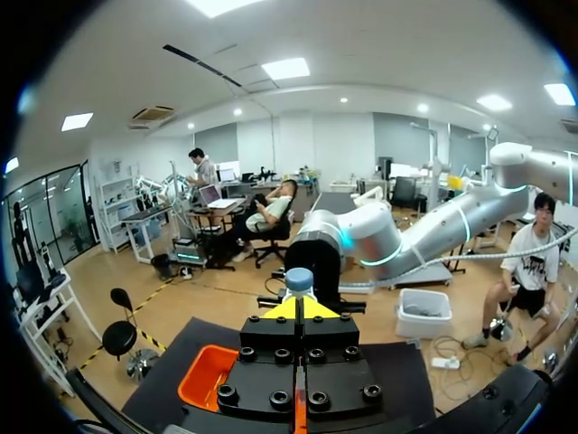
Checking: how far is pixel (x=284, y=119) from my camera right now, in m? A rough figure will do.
4.31 metres
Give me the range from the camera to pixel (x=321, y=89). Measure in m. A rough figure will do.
2.80 metres
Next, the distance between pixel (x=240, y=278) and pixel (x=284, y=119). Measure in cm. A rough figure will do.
401 centimetres
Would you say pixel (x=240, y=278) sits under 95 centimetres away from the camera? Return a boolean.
false
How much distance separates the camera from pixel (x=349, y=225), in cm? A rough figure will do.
36 centimetres
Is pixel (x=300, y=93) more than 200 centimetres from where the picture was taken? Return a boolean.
true
